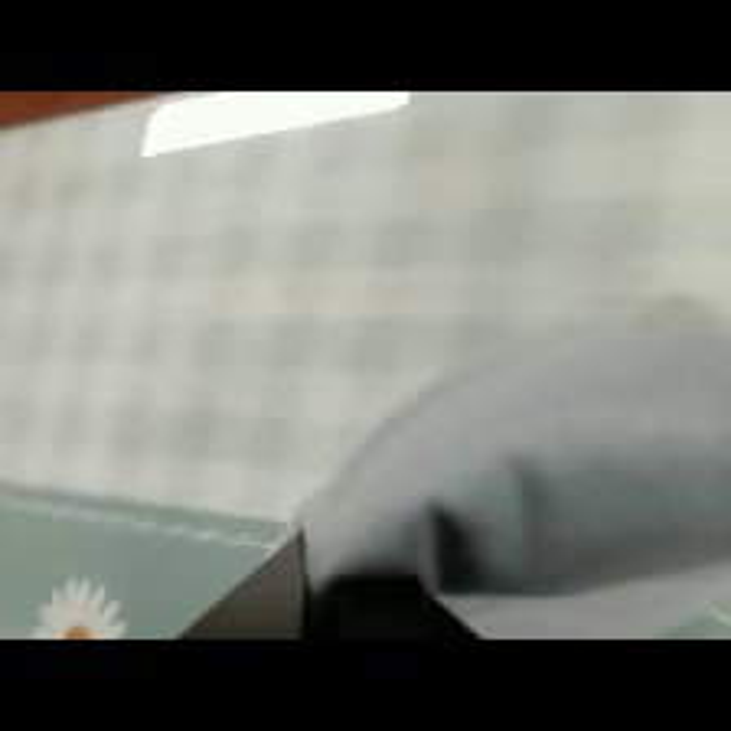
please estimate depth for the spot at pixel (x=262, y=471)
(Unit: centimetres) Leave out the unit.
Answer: 55.4
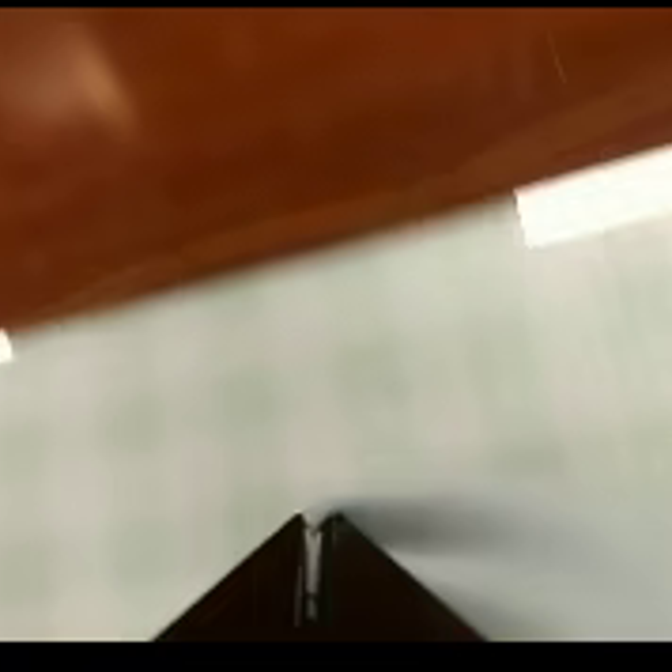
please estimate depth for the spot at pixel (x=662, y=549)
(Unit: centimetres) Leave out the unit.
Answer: 40.5
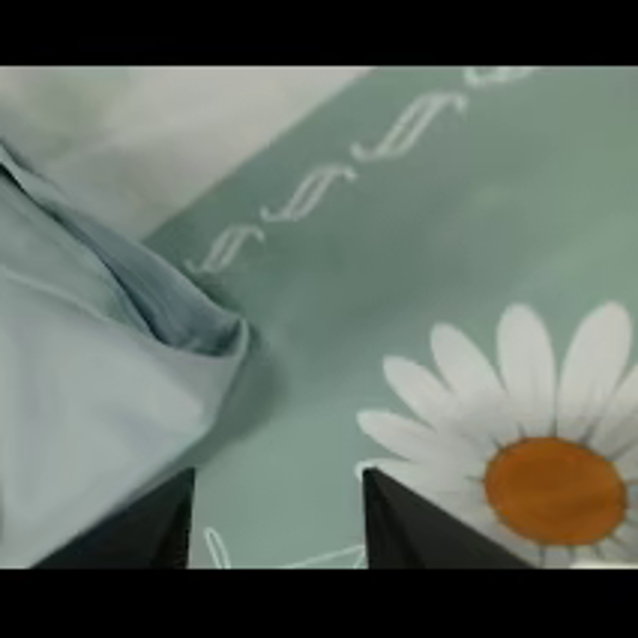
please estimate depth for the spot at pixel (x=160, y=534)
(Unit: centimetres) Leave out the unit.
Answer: 14.7
